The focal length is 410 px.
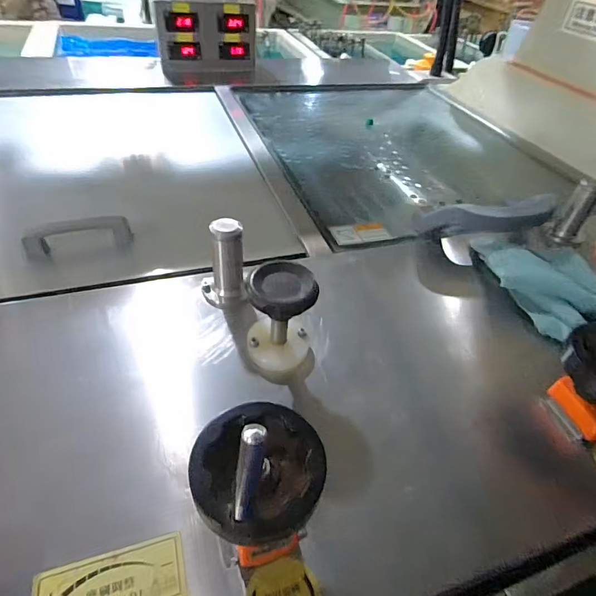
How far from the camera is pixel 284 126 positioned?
40.70 inches

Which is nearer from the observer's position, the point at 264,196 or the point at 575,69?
the point at 264,196

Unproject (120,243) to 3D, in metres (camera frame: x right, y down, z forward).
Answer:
(-0.270, -0.083, 0.617)

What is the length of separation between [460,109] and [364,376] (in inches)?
44.04

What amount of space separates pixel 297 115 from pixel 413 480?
956mm

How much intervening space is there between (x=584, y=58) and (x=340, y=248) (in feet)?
2.775

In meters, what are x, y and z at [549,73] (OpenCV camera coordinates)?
(0.665, -0.594, 1.073)

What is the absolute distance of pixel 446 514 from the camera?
387 mm

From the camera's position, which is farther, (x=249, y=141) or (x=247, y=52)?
(x=247, y=52)

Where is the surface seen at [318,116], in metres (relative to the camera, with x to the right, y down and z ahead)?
(0.056, -0.484, 1.081)

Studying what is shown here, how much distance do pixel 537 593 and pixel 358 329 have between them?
0.309 metres

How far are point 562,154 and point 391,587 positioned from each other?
3.811 ft

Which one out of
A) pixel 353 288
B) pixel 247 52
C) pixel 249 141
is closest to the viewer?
pixel 353 288

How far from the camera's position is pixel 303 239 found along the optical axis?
66.9 centimetres

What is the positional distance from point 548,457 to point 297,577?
30.4 cm

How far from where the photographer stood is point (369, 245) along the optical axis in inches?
26.08

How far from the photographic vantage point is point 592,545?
0.381 meters

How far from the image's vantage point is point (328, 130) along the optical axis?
1027 mm

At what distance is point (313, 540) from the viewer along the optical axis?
1.138 feet

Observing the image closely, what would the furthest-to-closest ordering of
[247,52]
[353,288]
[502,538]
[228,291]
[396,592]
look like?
[247,52] → [353,288] → [228,291] → [502,538] → [396,592]

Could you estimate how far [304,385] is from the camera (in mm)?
457

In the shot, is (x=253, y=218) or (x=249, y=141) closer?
(x=253, y=218)

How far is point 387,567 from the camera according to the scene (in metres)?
0.349
